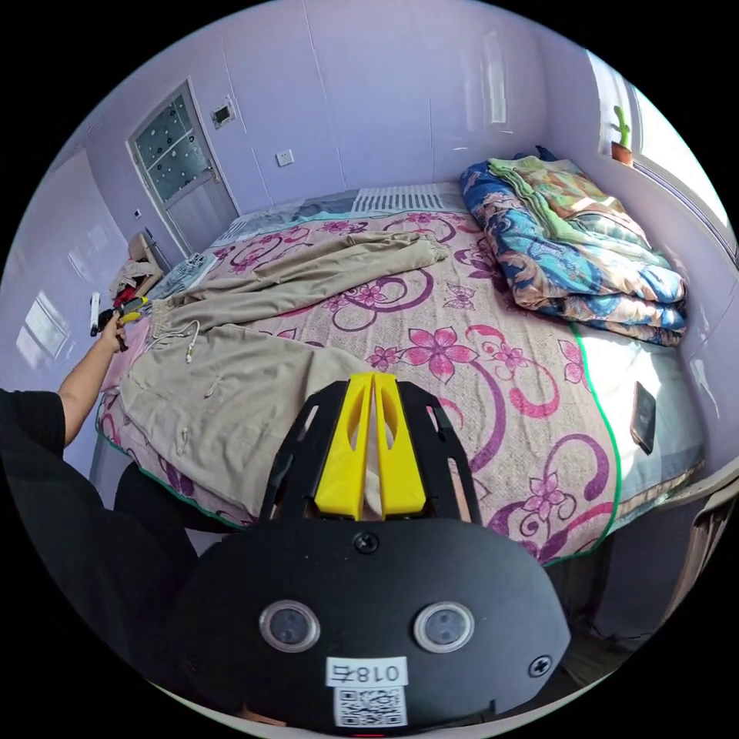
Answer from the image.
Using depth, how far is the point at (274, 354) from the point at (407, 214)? About 75.8 centimetres, straight-line.
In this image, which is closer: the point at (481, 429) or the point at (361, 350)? The point at (481, 429).
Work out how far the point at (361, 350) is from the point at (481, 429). I'd say 25.0 centimetres.
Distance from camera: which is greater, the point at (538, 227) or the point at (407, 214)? My answer is the point at (407, 214).
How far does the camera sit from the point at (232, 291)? The camera is 57.4 centimetres from the point at (232, 291).
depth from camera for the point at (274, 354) 41.5 centimetres from the camera.
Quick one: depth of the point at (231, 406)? Somewhere near 36.8 centimetres.
